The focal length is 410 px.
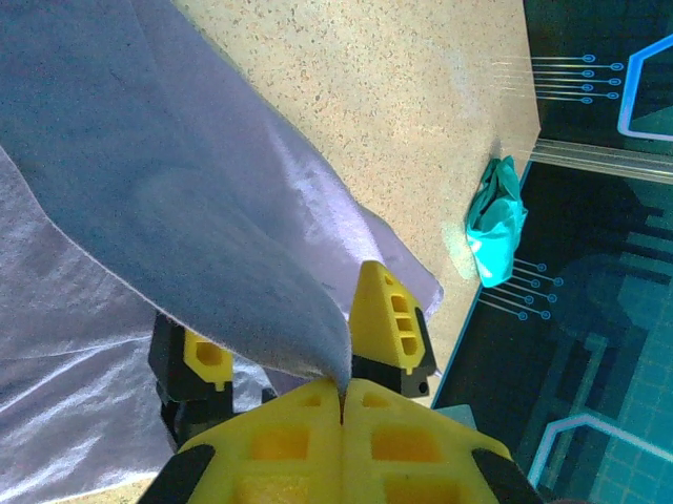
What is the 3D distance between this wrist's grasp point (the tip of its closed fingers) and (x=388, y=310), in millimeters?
131

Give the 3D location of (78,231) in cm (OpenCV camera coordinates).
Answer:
(-10.5, -0.8, 16.5)

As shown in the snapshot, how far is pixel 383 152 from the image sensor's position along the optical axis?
1.317ft

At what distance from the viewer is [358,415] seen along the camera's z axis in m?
0.07

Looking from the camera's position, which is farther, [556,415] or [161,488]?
[556,415]

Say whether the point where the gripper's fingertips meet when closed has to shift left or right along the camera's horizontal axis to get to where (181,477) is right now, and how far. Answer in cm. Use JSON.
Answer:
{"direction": "left", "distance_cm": 2.3}

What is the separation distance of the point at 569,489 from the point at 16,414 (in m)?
0.85

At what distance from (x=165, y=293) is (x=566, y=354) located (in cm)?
83.5

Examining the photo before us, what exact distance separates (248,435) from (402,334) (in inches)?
6.38

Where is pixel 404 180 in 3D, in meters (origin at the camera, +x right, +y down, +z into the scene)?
(0.075, -0.079, 0.452)

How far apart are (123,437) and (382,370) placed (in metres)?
0.17

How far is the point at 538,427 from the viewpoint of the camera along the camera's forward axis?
77.1 centimetres

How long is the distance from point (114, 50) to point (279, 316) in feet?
0.47

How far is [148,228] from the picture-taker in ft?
0.56

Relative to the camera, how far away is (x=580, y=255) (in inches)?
32.40

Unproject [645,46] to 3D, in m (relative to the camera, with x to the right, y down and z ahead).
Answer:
(0.434, -0.288, 0.570)

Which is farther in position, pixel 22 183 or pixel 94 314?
pixel 94 314

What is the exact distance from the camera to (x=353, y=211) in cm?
36.3

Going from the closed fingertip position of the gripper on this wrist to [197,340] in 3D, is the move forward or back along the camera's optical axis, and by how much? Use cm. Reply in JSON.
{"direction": "forward", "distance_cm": 7.3}

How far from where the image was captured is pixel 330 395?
8.1 cm

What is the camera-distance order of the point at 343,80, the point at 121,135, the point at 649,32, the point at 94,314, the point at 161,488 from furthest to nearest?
the point at 649,32 → the point at 343,80 → the point at 94,314 → the point at 121,135 → the point at 161,488

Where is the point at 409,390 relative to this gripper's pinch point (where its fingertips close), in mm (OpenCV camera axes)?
(37, 38, 118)

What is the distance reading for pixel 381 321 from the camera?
0.23 meters

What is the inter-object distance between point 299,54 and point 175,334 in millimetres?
210

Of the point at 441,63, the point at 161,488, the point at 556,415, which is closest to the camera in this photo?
the point at 161,488

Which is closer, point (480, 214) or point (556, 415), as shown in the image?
point (480, 214)

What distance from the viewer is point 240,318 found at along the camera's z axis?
0.14 metres
